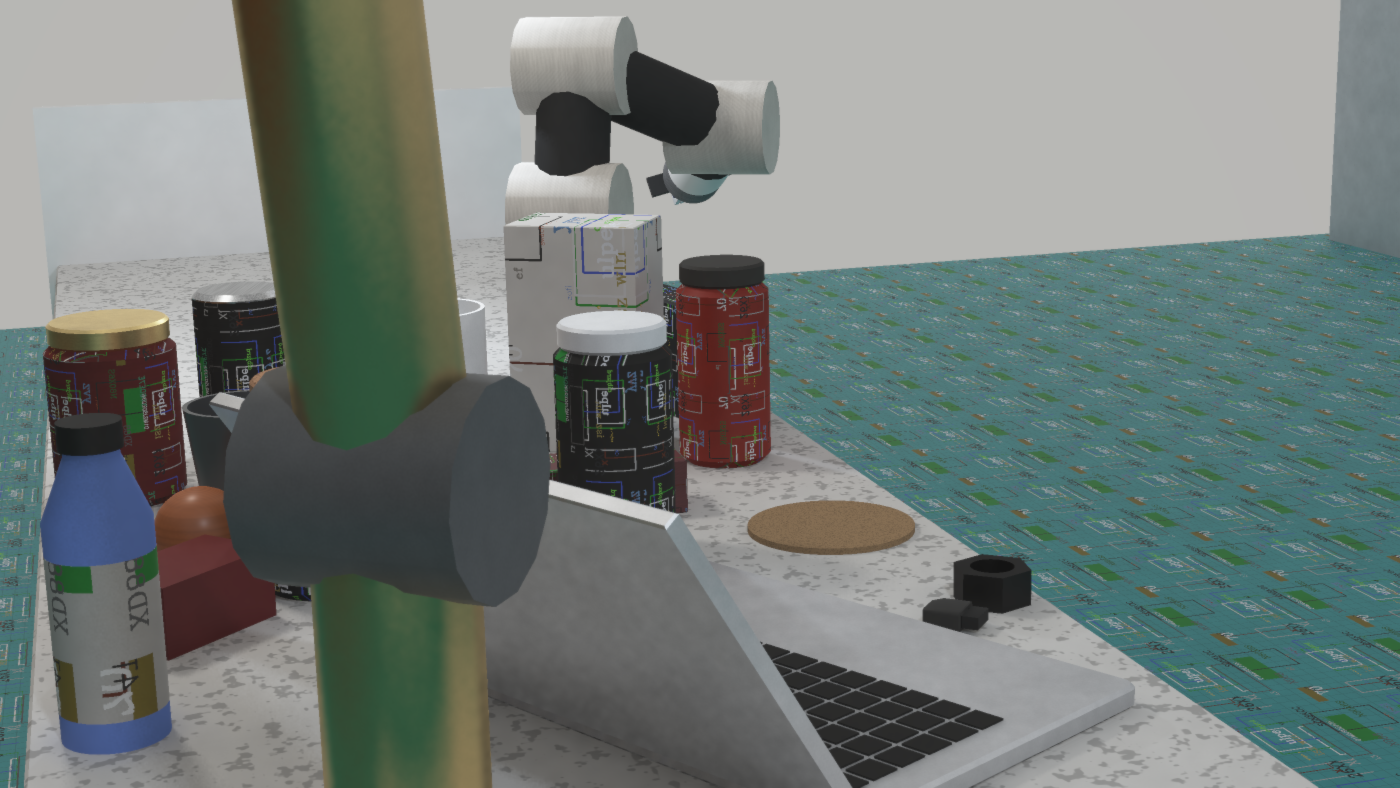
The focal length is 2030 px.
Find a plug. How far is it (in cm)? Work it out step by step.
Position in the image: (955, 614)
Edges: (922, 610), (987, 619)
Size in the image = sqrt((987 - 922)^2 + (619 - 610)^2) = 66 px
Real size: about 3.5 cm
Depth = focal length * real size / size in the image = 2030 * 3.5 / 66 = 107.7 cm
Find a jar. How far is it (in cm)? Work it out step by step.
Position in the image: (723, 361)
Edges: (721, 255), (725, 467)
Size in the image = sqrt((725 - 721)^2 + (467 - 255)^2) = 212 px
Real size: about 14.7 cm
Depth = focal length * real size / size in the image = 2030 * 14.7 / 212 = 140.8 cm
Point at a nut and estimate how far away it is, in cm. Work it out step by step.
Position in the image: (993, 582)
Edges: (953, 582), (1030, 585)
Size in the image = sqrt((1030 - 953)^2 + (585 - 582)^2) = 77 px
Real size: about 4.2 cm
Depth = focal length * real size / size in the image = 2030 * 4.2 / 77 = 110.7 cm
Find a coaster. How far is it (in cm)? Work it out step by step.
Position in the image: (831, 527)
Edges: (747, 527), (914, 527)
Size in the image = 914 - 747 = 167 px
Real size: about 10.3 cm
Depth = focal length * real size / size in the image = 2030 * 10.3 / 167 = 125.2 cm
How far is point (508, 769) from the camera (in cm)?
92.1
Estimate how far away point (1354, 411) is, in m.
4.252
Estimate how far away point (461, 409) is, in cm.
64.3
